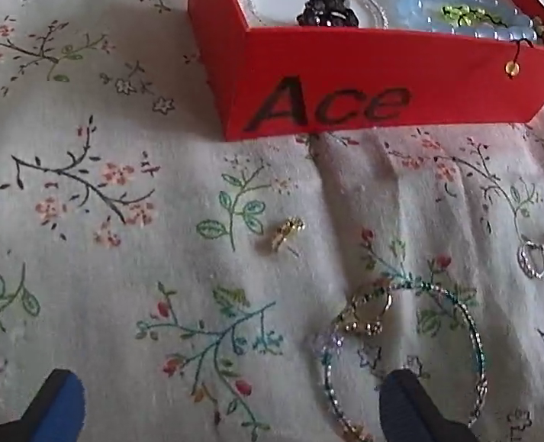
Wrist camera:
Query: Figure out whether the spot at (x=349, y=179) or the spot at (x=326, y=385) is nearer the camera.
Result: The spot at (x=326, y=385).
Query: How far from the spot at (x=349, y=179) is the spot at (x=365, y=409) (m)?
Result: Roughly 0.089 m.
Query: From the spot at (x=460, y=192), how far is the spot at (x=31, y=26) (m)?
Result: Roughly 0.215 m.
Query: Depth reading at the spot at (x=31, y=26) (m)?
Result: Roughly 0.198 m.
